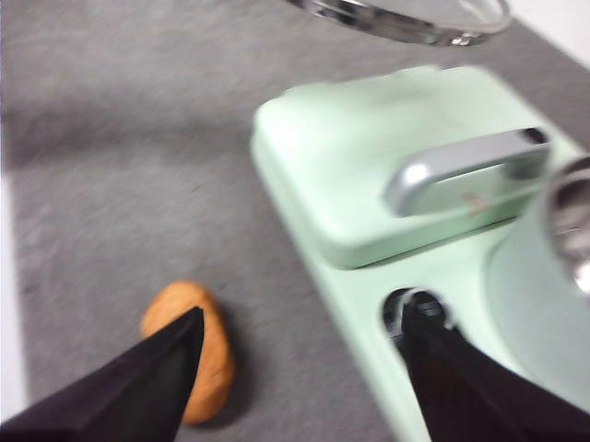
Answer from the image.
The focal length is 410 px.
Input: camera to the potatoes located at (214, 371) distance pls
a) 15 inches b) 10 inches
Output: b)
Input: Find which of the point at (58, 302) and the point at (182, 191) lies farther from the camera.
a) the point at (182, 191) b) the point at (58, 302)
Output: a)
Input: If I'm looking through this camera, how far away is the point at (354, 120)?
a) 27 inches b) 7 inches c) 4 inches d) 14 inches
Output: d)
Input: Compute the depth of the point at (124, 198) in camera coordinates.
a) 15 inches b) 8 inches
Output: a)
